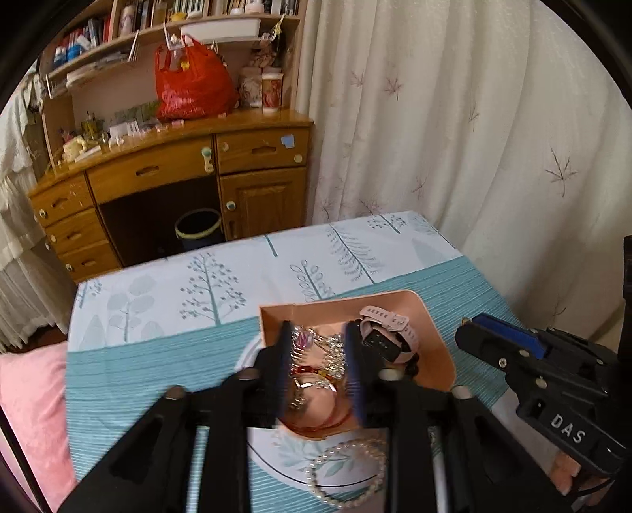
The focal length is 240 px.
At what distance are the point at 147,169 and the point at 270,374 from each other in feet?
2.777

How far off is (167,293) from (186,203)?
1009mm

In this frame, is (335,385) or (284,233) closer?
(335,385)

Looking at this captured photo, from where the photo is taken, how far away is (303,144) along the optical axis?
2.614 feet

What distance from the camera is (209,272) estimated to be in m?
0.311

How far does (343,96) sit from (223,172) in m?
0.468

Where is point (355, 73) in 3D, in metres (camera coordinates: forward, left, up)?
(0.497, -0.110, 0.528)

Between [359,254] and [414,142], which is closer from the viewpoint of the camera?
[359,254]

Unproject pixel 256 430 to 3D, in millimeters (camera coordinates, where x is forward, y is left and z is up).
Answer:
(184, 53, -150)

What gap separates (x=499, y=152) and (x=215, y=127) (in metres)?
0.767

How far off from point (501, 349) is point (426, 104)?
510 millimetres

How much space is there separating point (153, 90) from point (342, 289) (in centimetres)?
130.8

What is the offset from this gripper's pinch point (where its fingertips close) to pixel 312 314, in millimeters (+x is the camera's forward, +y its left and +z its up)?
(118, 2, -13)

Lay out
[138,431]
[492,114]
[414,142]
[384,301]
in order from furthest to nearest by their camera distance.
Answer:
1. [414,142]
2. [492,114]
3. [384,301]
4. [138,431]

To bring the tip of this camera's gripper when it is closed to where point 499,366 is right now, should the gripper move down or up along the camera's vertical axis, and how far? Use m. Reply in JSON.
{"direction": "down", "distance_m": 0.018}

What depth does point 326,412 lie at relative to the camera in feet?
0.660

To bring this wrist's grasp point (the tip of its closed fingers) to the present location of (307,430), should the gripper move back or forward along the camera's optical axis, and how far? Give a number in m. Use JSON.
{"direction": "forward", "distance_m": 0.052}

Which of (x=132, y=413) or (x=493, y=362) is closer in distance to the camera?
(x=493, y=362)

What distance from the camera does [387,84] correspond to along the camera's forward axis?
1.408 ft

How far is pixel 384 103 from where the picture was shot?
1.524 feet

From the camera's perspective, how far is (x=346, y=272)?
0.337m

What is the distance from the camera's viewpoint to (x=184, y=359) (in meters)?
0.222

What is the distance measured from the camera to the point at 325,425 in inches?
7.49

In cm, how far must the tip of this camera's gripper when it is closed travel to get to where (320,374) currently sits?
10.7

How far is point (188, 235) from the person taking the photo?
0.981 m

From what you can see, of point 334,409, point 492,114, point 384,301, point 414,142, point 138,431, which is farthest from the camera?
point 414,142

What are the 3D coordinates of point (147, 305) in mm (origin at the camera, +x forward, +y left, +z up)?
(259, 217, -49)
